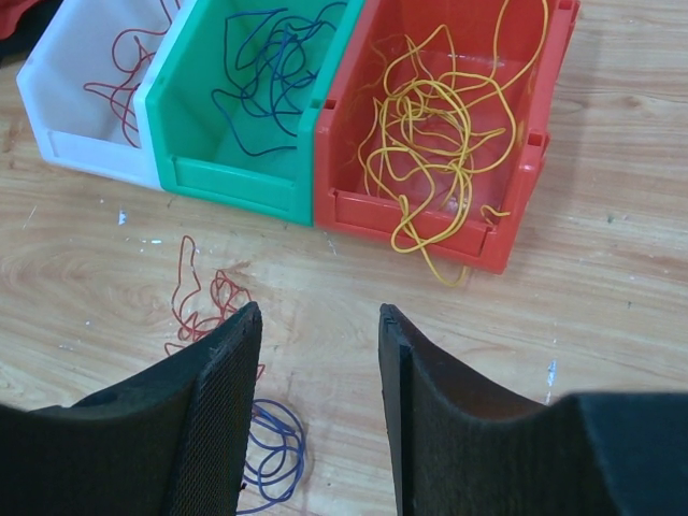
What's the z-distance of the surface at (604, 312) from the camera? Approximately 27.2 centimetres.
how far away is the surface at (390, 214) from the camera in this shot The depth is 27.4 centimetres.
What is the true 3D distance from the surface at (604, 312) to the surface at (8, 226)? Best guess: 46.5 centimetres.
